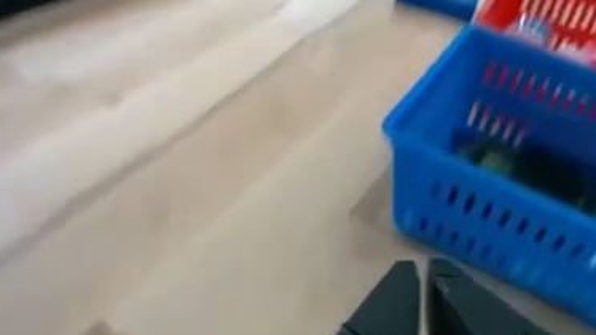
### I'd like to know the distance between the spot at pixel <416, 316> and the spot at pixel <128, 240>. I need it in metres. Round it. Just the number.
0.16

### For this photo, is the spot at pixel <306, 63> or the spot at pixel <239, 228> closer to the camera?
spot at pixel <239, 228>

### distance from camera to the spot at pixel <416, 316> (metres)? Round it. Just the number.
0.07

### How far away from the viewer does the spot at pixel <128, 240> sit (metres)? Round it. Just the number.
0.21

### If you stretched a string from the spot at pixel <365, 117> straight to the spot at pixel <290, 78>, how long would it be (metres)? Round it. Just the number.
0.05

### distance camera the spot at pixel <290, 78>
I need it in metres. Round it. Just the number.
0.31

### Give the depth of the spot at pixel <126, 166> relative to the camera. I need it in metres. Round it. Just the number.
0.24

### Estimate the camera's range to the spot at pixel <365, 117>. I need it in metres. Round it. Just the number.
0.29

